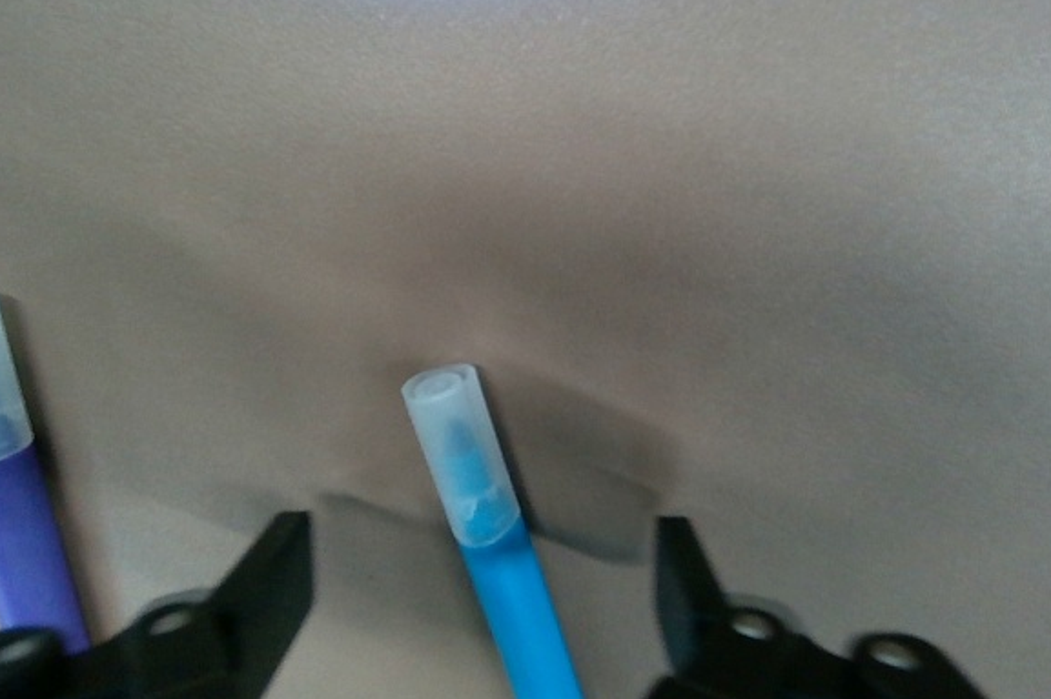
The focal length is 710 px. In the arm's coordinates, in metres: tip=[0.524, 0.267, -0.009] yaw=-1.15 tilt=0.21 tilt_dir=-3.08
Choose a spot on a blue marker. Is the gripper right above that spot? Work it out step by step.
Blue marker: pixel (514, 603)
Spot straight below the gripper: (489, 543)
Gap right in the picture ≈ 0.007 m
Gap up in the picture ≈ -0.004 m
Picture right, in the arm's axes = (cos(yaw), sin(yaw)) = (cos(-1.15), sin(-1.15)) = (0.408, -0.913)
Picture up, in the arm's axes = (-sin(yaw), cos(yaw)) = (0.913, 0.408)
Move = gap right × picture right + gap up × picture up = 0.007 × (0.408, -0.913) + (-0.004) × (0.913, 0.408) = (-0.001, -0.008) m
New position = tip + move = (0.524, 0.267) + (-0.001, -0.008) = (0.523, 0.259) m
Distance to move = √((-0.001)² + (-0.008)²) = 0.008 m
Lined up (within 0.02 m)? 0.008 < 0.02, so yes
